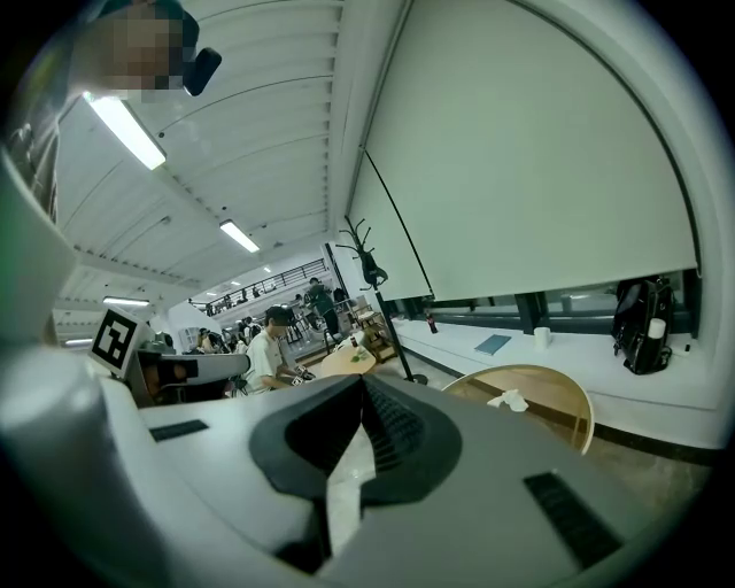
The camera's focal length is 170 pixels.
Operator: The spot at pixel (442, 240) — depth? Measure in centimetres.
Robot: 123.5 centimetres
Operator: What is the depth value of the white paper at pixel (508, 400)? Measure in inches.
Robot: 16.4 inches
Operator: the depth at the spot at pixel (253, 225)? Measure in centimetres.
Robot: 267.0 centimetres
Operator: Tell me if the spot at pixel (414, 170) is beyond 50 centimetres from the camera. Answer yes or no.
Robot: yes
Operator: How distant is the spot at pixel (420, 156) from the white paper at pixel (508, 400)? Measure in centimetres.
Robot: 148.7 centimetres
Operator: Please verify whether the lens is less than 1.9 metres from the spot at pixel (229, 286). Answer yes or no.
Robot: no
